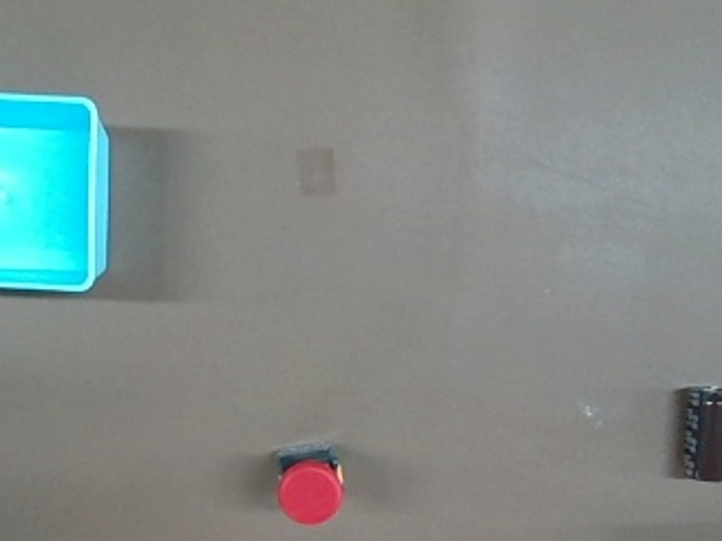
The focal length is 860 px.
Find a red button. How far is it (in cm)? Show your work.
Location: (312, 486)
Endpoints: (279, 492), (343, 492)
Size in pixels = 343 − 279 = 64 px
True size ≈ 3.8 cm
Distance from the camera = focal length × true size / size in pixels = 860 × 3.8 / 64 = 51.1 cm
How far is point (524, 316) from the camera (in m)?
0.575
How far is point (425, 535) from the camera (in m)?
0.595
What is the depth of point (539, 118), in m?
0.556
